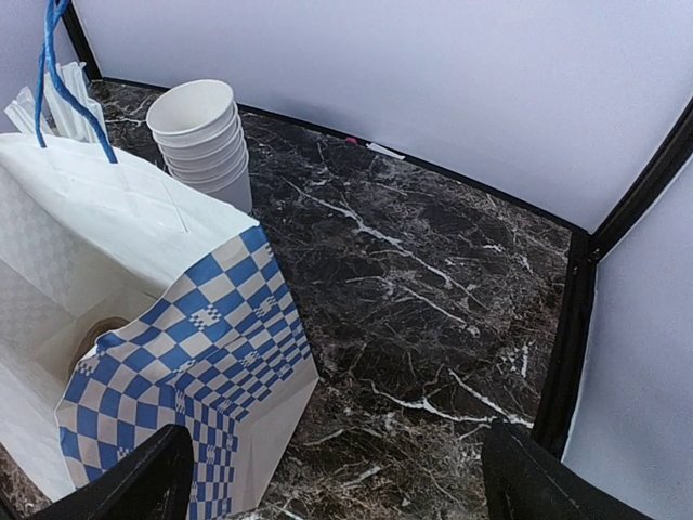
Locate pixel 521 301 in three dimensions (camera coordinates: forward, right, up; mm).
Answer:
(416, 227, -50)

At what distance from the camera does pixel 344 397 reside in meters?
0.361

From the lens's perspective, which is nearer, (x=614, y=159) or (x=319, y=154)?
(x=614, y=159)

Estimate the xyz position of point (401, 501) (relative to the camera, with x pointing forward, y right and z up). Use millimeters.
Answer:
(303, 62, -232)

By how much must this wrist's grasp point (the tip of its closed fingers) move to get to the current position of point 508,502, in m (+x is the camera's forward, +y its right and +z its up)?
(-0.017, 0.045, -0.012)

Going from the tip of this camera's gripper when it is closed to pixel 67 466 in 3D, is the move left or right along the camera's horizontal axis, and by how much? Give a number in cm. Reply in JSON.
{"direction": "left", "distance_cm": 8.9}

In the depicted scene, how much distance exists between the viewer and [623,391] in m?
0.302

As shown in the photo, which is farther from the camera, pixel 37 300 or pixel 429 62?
pixel 429 62

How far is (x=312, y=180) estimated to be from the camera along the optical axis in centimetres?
51.8

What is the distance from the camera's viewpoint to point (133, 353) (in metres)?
0.130

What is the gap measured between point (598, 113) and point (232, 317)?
18.50 inches

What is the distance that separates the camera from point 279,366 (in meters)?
0.251

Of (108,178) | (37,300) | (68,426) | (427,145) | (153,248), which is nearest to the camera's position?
(68,426)

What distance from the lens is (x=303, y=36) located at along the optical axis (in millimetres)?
480

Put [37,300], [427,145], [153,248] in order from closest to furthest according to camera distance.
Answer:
[153,248] → [37,300] → [427,145]

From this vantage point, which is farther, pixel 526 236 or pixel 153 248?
pixel 526 236

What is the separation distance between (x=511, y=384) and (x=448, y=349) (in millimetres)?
83

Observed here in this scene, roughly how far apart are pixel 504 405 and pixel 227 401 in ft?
0.940

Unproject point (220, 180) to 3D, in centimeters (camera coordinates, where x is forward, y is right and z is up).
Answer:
(35.7, -11.7, 8.1)

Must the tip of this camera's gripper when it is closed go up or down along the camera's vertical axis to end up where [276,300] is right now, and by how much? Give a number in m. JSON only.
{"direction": "up", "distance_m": 0.033}

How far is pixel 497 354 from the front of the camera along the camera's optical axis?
0.381 metres

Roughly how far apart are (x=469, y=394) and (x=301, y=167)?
0.380 meters

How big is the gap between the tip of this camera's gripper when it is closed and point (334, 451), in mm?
273

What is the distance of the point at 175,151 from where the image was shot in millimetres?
315

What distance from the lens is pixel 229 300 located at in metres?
0.149

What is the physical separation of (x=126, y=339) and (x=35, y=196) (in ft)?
0.755

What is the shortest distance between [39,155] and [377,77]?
0.441 meters
